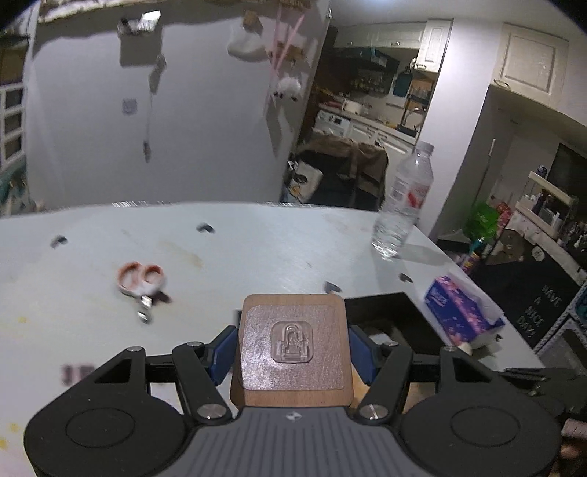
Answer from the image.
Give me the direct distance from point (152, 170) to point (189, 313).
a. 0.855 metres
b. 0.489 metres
a. 0.855 metres

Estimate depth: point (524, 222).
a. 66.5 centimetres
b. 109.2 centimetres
b. 109.2 centimetres

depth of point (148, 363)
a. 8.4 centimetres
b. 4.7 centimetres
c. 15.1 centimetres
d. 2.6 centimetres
a. 8.4 centimetres

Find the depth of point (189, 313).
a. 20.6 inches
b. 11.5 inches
b. 11.5 inches

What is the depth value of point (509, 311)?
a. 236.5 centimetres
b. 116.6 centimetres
b. 116.6 centimetres

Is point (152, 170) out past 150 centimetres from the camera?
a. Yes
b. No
b. No

